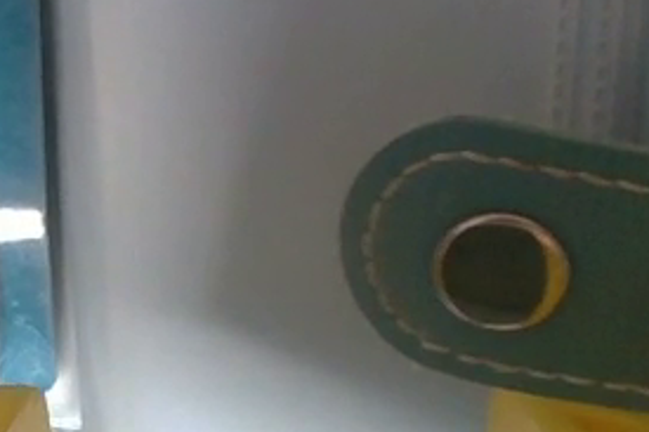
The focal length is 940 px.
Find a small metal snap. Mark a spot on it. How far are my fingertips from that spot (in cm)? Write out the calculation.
Where the fingertips would meet: pixel (267, 429), depth ≈ 9.3 cm
Small metal snap: pixel (496, 265), depth ≈ 7.3 cm
Ahead = object depth - fingertip depth = 7.3 - 9.3 = -2.0 cm
Right of the fingertips ≈ 1.8 cm
Down from the fingertips ≈ -2.0 cm
Distance = √(ahead² + right² + down²) = √((-2.0)² + 1.8² + (-2.0)²) = 3.4 cm
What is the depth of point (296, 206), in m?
0.10
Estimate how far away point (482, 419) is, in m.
0.09
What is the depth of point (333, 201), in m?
0.10
